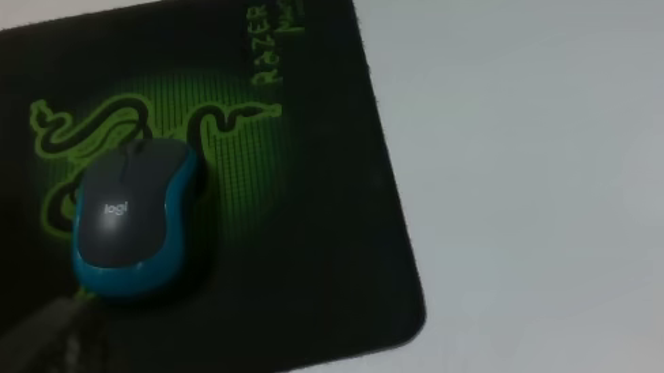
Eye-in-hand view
the mouse forward distance from tips along the tool axis	10.4 in
end effector lateral offset to the mouse	left: 5.0 in
